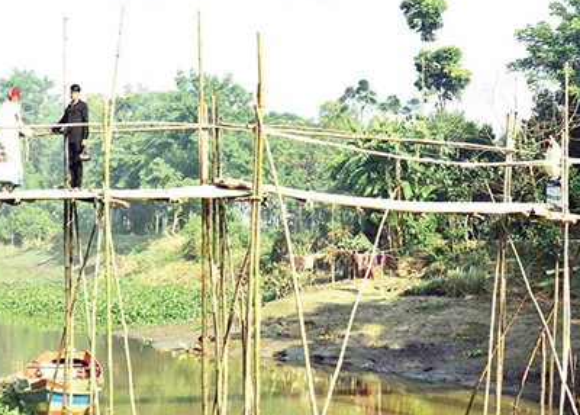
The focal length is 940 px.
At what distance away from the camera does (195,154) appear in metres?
37.0

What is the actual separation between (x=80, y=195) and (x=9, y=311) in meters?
17.7

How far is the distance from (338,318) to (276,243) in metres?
6.25

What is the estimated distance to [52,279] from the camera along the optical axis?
3272 cm

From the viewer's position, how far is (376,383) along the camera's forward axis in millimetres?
16599

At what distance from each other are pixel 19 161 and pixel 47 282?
2227 centimetres

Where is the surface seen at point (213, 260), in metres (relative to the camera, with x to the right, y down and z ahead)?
(-0.86, 0.60, 10.61)

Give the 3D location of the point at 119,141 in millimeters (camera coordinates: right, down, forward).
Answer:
(-8027, -3109, 44000)

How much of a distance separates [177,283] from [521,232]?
10.9 metres

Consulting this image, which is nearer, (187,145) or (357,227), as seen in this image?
(357,227)

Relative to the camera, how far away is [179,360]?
1879 centimetres

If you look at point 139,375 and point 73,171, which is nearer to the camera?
point 73,171

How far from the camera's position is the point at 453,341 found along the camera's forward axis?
710 inches

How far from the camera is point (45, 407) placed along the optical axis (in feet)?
40.1

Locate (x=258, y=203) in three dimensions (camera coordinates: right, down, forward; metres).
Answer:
(-0.31, -0.04, 9.26)

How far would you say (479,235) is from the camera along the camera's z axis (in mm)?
23901

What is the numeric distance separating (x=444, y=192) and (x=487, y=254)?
2902 mm

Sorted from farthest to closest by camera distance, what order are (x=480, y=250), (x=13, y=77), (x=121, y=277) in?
(x=13, y=77) > (x=121, y=277) > (x=480, y=250)

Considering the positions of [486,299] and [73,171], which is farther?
[486,299]

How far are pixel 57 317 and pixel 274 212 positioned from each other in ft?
51.8

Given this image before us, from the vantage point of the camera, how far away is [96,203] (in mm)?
9736

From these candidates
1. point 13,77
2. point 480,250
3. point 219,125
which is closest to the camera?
point 219,125

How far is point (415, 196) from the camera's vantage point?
83.7 ft
